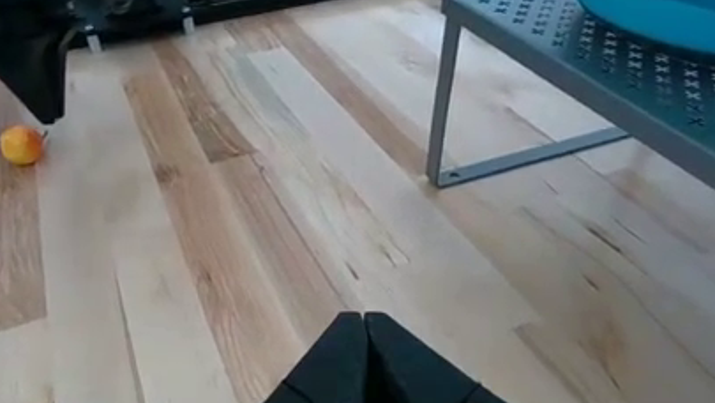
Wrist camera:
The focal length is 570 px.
> Give the 3D distance separating the spot at (546, 46) and the spot at (76, 66). Give it in centimetres. Digits only.
50.3
> I need to know: is the spot at (604, 322) over 77 cm from the camera? (Y/N)
N.
> I need to know: is the spot at (256, 16) over 50 cm from the camera? (Y/N)
Y.
